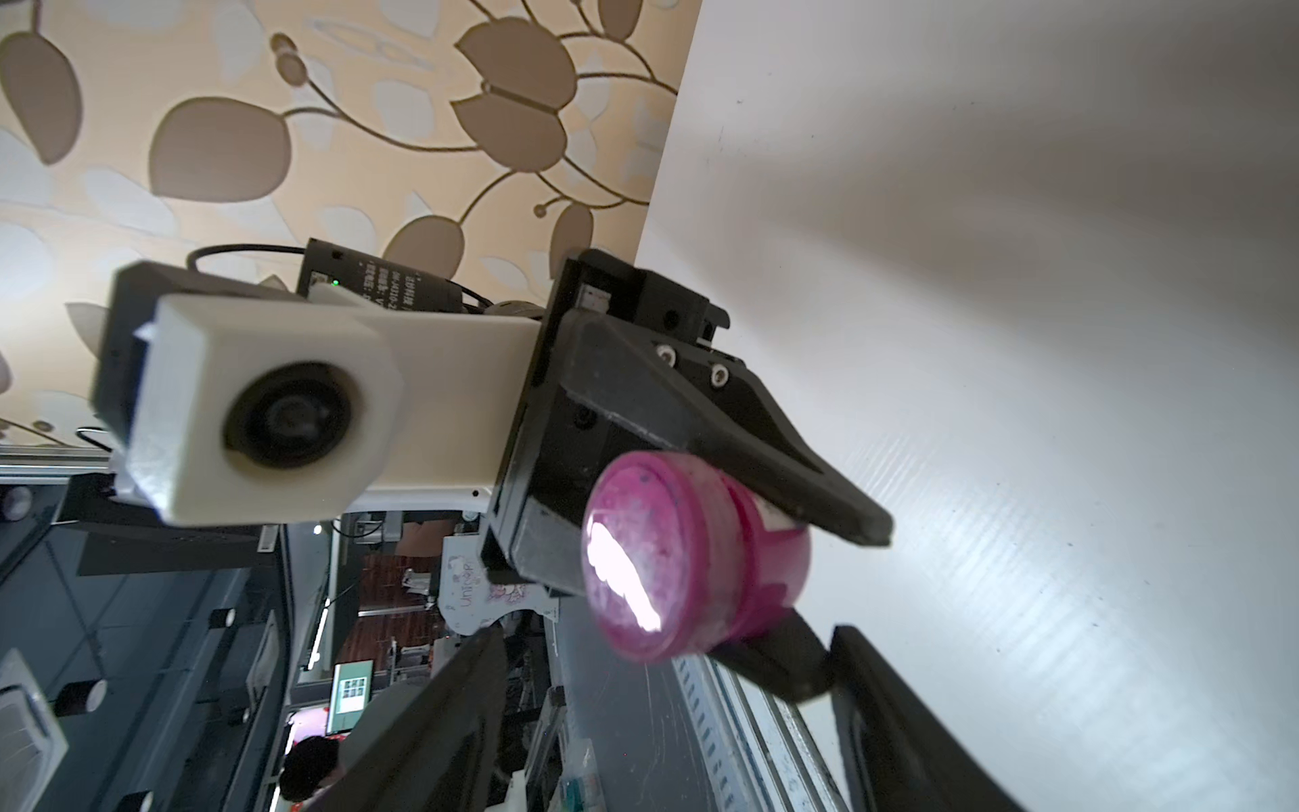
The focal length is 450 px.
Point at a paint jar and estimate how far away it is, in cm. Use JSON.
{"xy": [697, 559], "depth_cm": 7.5}
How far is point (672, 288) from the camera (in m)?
0.147
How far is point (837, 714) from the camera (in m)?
0.097
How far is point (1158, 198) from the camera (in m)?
0.156
